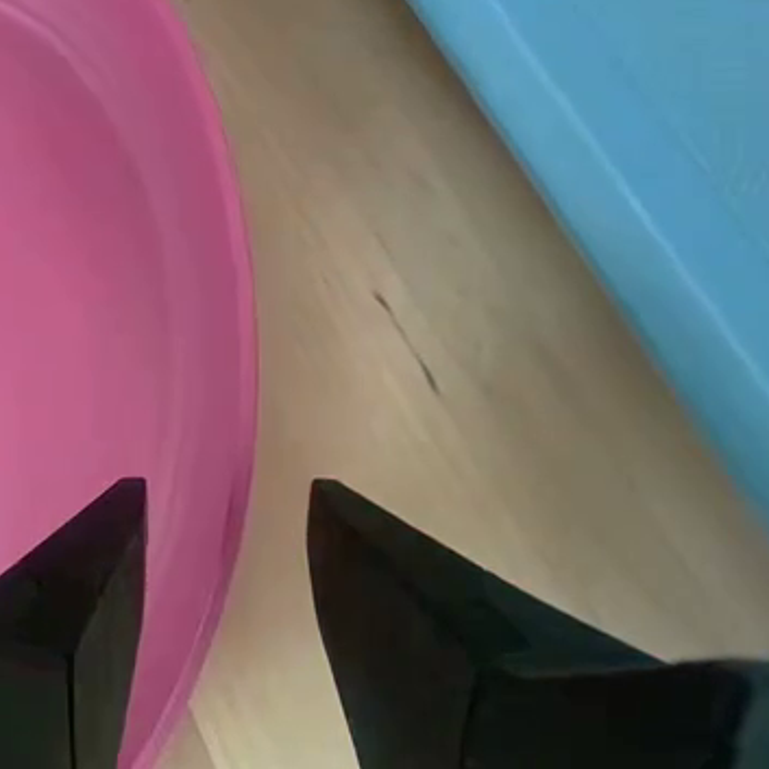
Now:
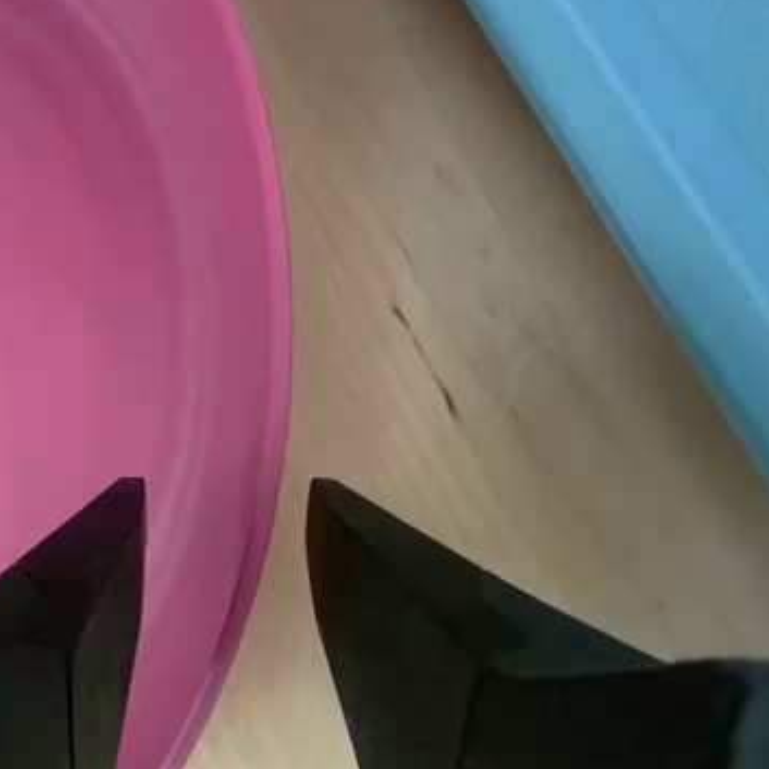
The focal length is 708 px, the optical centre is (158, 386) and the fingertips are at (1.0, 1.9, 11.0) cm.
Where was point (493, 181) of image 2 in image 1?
[459, 178]
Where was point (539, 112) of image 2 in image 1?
[490, 115]
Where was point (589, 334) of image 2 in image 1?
[547, 309]
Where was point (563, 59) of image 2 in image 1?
[505, 68]
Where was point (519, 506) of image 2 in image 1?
[498, 473]
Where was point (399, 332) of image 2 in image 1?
[382, 317]
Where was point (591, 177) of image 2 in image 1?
[539, 176]
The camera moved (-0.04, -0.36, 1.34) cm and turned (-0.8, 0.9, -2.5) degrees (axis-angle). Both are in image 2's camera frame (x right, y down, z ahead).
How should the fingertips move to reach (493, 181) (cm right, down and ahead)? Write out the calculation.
Same point in image 1: (459, 178)
Lens distortion: small
Corrected for the turn = (459, 178) rotated by (0.8, -0.9, 2.5) degrees = (456, 182)
Disparity in x = 456 − 493 = -37 px
Pixels from centre = 456 − 158 = 298 px
Depth = (focal length × move right − pixels from centre × move ahead) ÷ disparity = (708 × (-0.04) − 298 × 1.34) ÷ (-37) = (-28.32 − 399.32) ÷ (-37) = -427.64 ÷ (-37) = 11.6 cm
Right of the camera = (x − centre x) × depth ÷ focal length = (493 − 158) × 11.6 ÷ 708 = 5.5 cm
Down from the camera = (y − centre y) × depth ÷ focal length = (181 − 386) × 11.6 ÷ 708 = -3.4 cm
Offset = (right, down, depth) − fingertips = (5.5, -3.4, 11.6) − (1.0, 1.9, 11.0) = (4.5, -5.3, 0.6) cm
Would the fingertips close on that exact spot? no
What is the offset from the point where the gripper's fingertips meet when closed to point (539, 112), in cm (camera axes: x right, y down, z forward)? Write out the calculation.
Same point in image 1: (490, 115)
Lens distortion: small
Corrected for the turn = (490, 115) rotated by (0.8, -0.9, 2.5) degrees = (490, 120)
Disparity in x = 490 − 539 = -49 px
Pixels from centre = 490 − 158 = 332 px
Depth = (focal length × move right − pixels from centre × move ahead) ÷ disparity = (708 × (-0.04) − 332 × 1.34) ÷ (-49) = (-28.32 − 444.88) ÷ (-49) = -473.2 ÷ (-49) = 9.7 cm
Right of the camera = (x − centre x) × depth ÷ focal length = (539 − 158) × 9.7 ÷ 708 = 5.2 cm
Down from the camera = (y − centre y) × depth ÷ focal length = (112 − 386) × 9.7 ÷ 708 = -3.8 cm
Offset = (right, down, depth) − fingertips = (5.2, -3.8, 9.7) − (1.0, 1.9, 11.0) = (4.2, -5.7, -1.3) cm
Would the fingertips close on that exact spot? no
